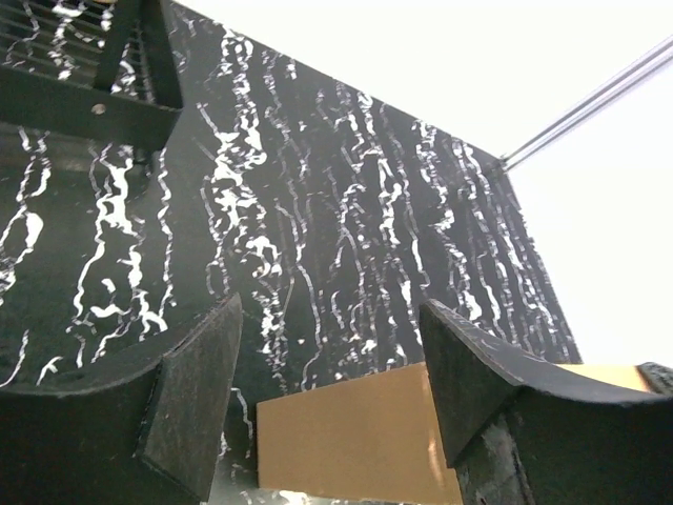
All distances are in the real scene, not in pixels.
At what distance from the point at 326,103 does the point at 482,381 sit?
54.5 cm

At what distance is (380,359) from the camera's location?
423 mm

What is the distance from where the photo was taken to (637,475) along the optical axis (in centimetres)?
4.9

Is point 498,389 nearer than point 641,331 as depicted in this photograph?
Yes

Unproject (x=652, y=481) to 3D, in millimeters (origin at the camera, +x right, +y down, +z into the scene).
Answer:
(36, 26, 47)

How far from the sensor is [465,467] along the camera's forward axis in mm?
100

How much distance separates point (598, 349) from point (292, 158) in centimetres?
63.2

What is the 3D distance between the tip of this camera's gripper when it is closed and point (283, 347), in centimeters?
22.9

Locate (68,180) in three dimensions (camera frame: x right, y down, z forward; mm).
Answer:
(-212, -60, 319)

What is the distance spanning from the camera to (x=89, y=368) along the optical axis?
0.082 meters

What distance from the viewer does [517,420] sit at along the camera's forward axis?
0.072 m

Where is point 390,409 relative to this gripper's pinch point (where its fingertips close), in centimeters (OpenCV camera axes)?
(2.9, 5.9, 6.0)

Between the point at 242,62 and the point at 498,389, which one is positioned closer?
the point at 498,389

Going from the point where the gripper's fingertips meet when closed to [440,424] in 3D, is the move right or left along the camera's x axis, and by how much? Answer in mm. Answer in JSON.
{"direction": "right", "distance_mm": 33}

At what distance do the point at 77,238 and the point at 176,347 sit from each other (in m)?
0.266

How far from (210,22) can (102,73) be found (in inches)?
11.02

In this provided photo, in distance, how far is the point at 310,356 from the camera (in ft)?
1.236

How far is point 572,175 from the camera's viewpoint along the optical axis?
803 millimetres

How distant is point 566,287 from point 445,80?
44.0cm

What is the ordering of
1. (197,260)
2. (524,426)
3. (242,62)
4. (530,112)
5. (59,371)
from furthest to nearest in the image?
(530,112), (242,62), (197,260), (59,371), (524,426)

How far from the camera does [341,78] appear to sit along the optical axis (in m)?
0.627

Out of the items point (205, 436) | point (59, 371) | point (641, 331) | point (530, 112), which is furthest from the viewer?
point (530, 112)

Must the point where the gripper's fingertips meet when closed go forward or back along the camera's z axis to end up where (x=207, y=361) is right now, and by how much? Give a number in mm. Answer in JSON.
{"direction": "back", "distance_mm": 42}

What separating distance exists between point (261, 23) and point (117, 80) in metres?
0.236

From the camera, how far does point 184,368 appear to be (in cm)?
9.2

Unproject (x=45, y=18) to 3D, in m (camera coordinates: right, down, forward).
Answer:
(-0.268, -0.218, 0.372)

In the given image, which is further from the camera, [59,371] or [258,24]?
[258,24]
